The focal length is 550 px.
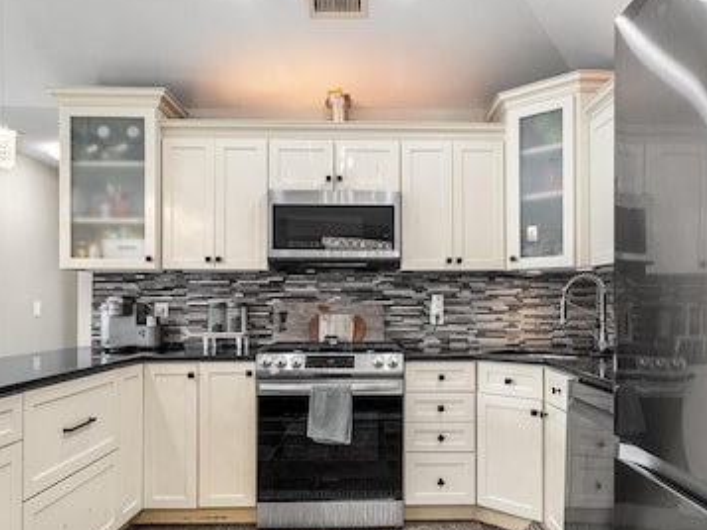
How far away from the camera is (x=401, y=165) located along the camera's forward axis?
3.29m

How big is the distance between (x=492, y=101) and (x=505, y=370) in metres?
1.77

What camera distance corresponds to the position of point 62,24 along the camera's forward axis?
329 cm

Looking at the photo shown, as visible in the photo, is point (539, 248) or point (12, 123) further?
point (12, 123)

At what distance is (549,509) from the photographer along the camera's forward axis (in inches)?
97.4

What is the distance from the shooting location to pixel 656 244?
986 millimetres

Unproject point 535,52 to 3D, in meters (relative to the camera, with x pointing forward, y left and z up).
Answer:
(3.34, -1.08, 1.24)

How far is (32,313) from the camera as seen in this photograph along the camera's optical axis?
4771mm

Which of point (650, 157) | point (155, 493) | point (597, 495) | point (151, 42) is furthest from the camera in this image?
point (151, 42)

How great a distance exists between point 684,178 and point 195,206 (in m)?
2.81

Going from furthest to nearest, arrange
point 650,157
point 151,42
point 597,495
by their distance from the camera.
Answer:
point 151,42
point 597,495
point 650,157

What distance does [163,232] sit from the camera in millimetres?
3295

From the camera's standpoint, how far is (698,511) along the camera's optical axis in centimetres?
84

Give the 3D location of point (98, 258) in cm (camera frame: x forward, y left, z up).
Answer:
(324, 146, 3)

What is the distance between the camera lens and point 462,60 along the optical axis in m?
3.40

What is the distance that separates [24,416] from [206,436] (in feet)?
3.79

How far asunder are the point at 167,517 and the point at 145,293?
4.52 ft

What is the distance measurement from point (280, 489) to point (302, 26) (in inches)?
101

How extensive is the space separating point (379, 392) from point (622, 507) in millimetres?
1717

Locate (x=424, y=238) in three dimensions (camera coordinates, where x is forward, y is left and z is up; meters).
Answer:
(3.26, -0.43, 0.15)

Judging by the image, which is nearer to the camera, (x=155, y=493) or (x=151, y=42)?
(x=155, y=493)

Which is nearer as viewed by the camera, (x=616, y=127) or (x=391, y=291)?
(x=616, y=127)

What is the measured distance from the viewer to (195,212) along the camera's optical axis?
330cm
